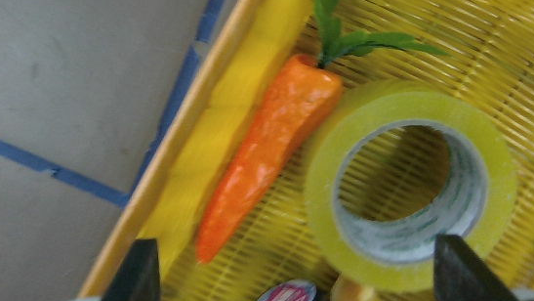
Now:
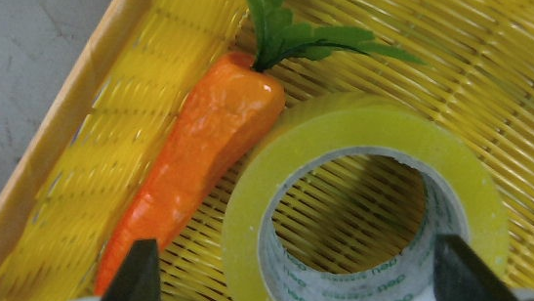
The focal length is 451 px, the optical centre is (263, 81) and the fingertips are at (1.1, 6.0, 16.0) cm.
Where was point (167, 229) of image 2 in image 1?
[254, 193]
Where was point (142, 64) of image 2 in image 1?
[239, 70]
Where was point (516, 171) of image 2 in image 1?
[518, 132]
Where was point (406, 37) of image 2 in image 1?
[429, 33]
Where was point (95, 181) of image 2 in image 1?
[202, 161]
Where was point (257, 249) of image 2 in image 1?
[332, 201]
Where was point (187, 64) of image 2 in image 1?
[265, 67]
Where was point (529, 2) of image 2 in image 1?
[524, 2]
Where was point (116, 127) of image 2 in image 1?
[218, 119]
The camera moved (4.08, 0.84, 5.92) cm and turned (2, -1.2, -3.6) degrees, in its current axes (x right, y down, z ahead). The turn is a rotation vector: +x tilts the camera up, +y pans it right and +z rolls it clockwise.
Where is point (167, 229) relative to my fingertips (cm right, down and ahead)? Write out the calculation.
In image 1: (254, 193)
Lens distortion: small
Corrected for the turn = (254, 193) rotated by (-2, 1.2, 3.6) degrees = (256, 209)
Disparity in x = 256 - 167 = 89 px
Pixels from centre = 256 - 263 = -7 px
Depth = (focal length * move right - pixels from centre * move ahead) / disparity = (451 * 4.08 - (-7) * 5.92) / 89 = (1840.08 - (-41.44)) / 89 = 1881.52 / 89 = 21.1 cm
Right of the camera = (x - centre x) * depth / focal length = (167 - 263) * 21.1 / 451 = -4.5 cm
Down from the camera = (y - centre y) * depth / focal length = (229 - 81) * 21.1 / 451 = 6.9 cm
From the fingertips = (right, down, depth) - fingertips = (-4.5, 6.9, 21.1) - (1.1, 6.0, 16.0) = (-5.6, 0.9, 5.1) cm
If I closed now, would that point be between the fingertips? no
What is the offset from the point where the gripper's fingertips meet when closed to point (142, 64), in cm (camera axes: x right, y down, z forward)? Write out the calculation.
In image 1: (239, 70)
Lens distortion: small
Corrected for the turn = (239, 70) rotated by (-2, 1.2, 3.6) degrees = (249, 85)
Disparity in x = 249 - 142 = 107 px
Pixels from centre = 249 - 263 = -14 px
Depth = (focal length * move right - pixels from centre * move ahead) / disparity = (451 * 4.08 - (-14) * 5.92) / 107 = (1840.08 - (-82.88)) / 107 = 1922.96 / 107 = 18.0 cm
Right of the camera = (x - centre x) * depth / focal length = (142 - 263) * 18.0 / 451 = -4.8 cm
Down from the camera = (y - centre y) * depth / focal length = (64 - 81) * 18.0 / 451 = -0.7 cm
From the fingertips = (right, down, depth) - fingertips = (-4.8, -0.7, 18.0) - (1.1, 6.0, 16.0) = (-5.9, -6.7, 2.0) cm
If I closed now, would that point be between the fingertips? no
